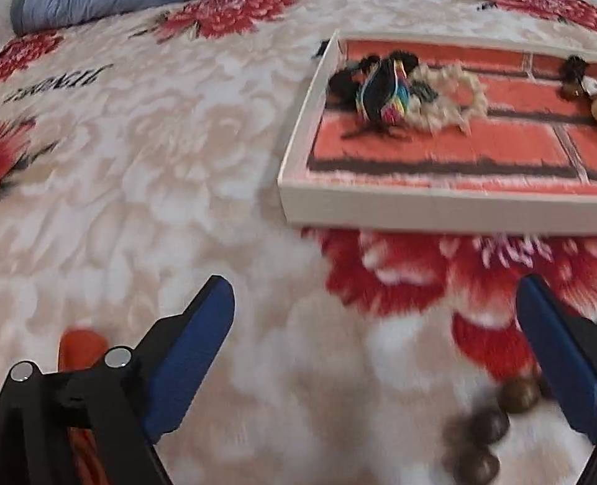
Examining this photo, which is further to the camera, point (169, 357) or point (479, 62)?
point (479, 62)

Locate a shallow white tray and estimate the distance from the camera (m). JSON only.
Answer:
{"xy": [497, 211], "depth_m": 0.187}

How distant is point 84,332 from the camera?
17.1 cm

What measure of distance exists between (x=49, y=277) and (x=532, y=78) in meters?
0.466

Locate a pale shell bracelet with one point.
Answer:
[457, 98]

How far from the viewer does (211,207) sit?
0.833 ft

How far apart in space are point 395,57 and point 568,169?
0.164m

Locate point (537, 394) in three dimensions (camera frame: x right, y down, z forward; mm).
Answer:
(97, 71, 134)

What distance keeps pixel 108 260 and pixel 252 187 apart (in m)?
0.112

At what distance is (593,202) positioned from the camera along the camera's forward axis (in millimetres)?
167

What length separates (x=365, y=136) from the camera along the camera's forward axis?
10.89 inches

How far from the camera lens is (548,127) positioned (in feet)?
0.851

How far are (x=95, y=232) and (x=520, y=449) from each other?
0.284m

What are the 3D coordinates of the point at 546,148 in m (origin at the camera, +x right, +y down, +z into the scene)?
(0.189, -0.067, 0.244)

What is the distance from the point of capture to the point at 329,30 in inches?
17.13

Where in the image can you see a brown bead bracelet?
(482, 461)

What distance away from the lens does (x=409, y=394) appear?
0.162 m

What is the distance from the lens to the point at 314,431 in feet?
0.519

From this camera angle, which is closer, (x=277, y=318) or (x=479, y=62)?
(x=277, y=318)

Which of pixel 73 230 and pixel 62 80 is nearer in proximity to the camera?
pixel 73 230
